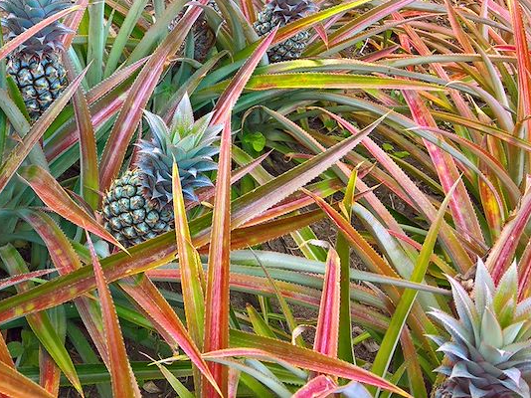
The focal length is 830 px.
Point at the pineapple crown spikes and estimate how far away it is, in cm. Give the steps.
Pixel: (179, 150)
Endpoints: (159, 205), (189, 99)
Apparent size = √((189 − 159)² + (205 − 99)²) = 110 px
Actual size ≈ 14.5 cm
Distance = focal length × actual size ÷ apparent size = 830 × 14.5 ÷ 110 = 109.4 cm
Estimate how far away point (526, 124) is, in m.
1.519
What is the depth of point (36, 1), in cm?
119.4
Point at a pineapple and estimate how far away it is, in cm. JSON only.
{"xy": [28, 11], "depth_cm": 120.2}
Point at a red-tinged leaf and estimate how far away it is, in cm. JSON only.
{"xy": [165, 243], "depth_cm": 108.0}
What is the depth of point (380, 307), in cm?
126.8
